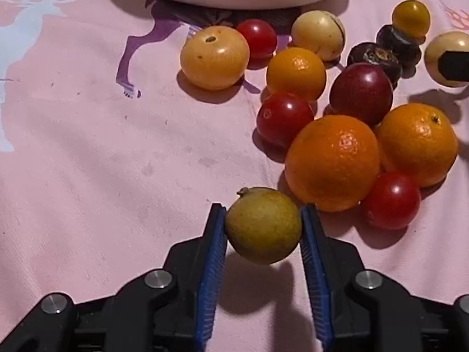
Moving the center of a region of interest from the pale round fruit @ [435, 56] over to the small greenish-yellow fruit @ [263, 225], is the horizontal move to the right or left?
left
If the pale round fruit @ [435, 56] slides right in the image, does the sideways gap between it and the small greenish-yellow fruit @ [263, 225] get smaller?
no
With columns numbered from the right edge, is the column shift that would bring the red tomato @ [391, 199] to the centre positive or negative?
positive
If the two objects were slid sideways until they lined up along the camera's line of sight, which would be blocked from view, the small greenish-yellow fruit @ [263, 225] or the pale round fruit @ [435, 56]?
the pale round fruit
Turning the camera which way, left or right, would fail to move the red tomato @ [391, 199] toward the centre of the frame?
left
